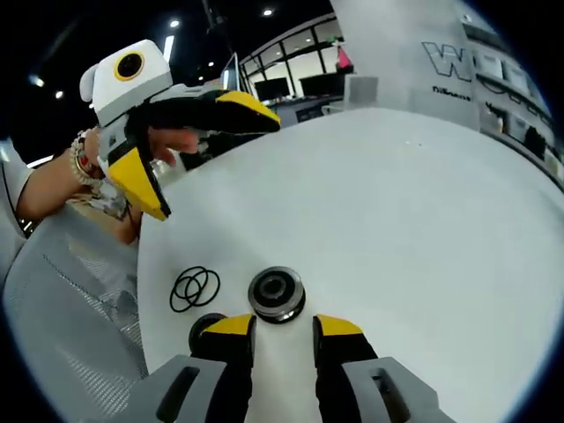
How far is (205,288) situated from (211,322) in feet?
0.18

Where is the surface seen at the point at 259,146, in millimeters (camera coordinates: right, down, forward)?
(-72, -225, 504)

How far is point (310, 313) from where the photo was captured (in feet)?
0.41

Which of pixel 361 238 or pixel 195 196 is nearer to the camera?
pixel 361 238

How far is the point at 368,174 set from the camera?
0.844 feet

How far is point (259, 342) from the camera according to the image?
11.6cm

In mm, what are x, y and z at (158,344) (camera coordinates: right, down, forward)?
(-121, 115, 120)

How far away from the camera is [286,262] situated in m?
0.17

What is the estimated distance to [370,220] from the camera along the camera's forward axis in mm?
183

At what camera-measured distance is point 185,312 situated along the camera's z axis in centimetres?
14.6

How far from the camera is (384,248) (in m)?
0.15

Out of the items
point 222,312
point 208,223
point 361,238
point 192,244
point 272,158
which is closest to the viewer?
point 222,312

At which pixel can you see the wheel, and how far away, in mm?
(278, 293), 123 mm

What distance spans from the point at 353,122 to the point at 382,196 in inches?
18.49

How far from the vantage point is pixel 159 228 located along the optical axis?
0.932 ft

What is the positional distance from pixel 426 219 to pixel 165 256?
33.2 centimetres

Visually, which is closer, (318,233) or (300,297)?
(300,297)

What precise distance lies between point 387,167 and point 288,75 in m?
4.02

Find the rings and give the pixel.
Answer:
(196, 287)
